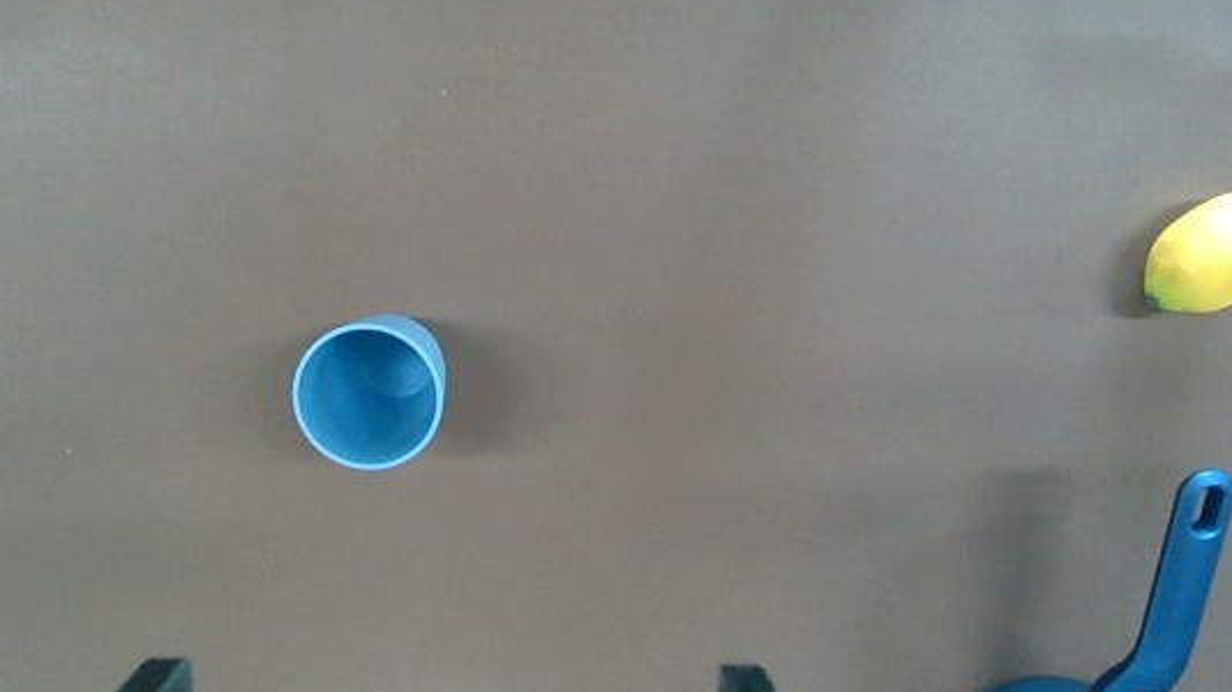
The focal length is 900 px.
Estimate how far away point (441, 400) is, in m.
0.468
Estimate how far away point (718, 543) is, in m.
0.588
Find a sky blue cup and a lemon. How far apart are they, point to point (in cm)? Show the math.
Sky blue cup: at (370, 379), depth ~ 56.5 cm
Lemon: at (1200, 259), depth ~ 50.7 cm
Gap in the image plane ~ 49.0 cm
Depth gap = 56.5 - 50.7 = 5.8 cm
Total distance = sqrt(gap in the image plane**2 + depth gap**2) = sqrt(49.0**2 + 5.8**2) = 49.3 cm
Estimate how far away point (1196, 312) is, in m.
0.533
